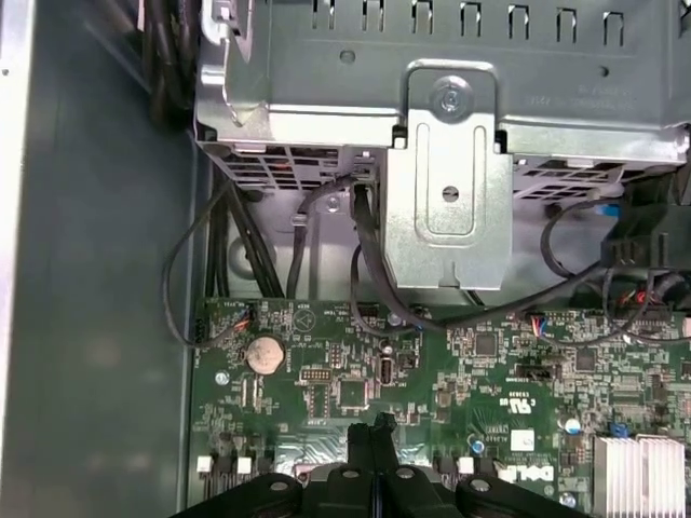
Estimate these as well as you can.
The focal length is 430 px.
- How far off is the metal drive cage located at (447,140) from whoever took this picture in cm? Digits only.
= 16.3
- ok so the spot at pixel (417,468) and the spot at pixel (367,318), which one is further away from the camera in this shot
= spot at pixel (367,318)
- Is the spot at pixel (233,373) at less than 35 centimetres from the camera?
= Yes
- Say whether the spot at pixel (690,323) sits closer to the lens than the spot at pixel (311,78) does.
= No
